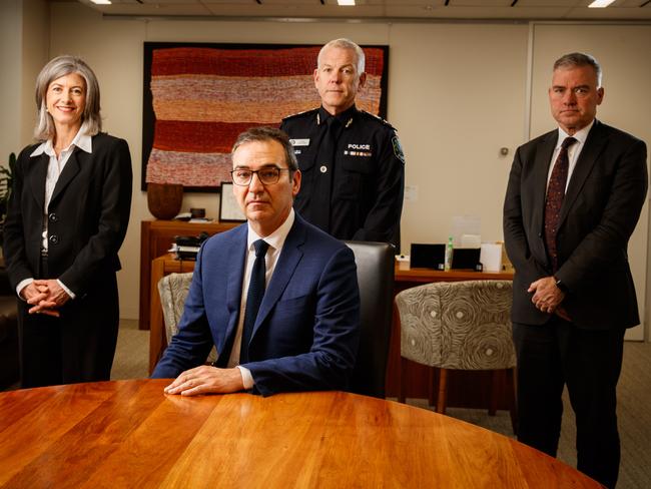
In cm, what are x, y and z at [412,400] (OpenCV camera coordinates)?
(50, 90, 417)

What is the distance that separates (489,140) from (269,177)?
468 cm

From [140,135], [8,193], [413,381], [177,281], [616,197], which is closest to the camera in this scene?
[616,197]

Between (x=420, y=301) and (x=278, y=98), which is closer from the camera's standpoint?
(x=420, y=301)

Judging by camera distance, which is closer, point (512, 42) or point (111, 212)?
point (111, 212)

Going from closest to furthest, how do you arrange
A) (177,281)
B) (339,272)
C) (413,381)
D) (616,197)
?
(339,272), (616,197), (177,281), (413,381)

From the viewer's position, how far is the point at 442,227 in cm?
630

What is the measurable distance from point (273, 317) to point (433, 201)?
4.64m

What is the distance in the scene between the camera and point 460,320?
3.29 meters

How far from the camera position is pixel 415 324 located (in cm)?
340

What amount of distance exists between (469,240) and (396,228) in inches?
49.6

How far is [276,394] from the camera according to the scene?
1.55m

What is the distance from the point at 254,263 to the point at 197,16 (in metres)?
4.95

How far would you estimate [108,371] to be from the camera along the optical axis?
271cm

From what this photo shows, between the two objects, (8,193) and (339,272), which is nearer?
(339,272)

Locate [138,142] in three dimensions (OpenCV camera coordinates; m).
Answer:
(-1.66, -0.91, 6.42)

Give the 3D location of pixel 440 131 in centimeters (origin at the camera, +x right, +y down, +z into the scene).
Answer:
(100, -98, 626)

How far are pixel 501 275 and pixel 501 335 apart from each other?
1.89ft

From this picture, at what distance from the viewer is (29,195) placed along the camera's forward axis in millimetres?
2678

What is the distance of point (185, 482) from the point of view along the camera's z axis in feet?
3.64

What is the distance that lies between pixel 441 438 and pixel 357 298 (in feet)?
1.94

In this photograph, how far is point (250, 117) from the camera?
20.5 feet

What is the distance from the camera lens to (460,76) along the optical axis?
6.21 metres
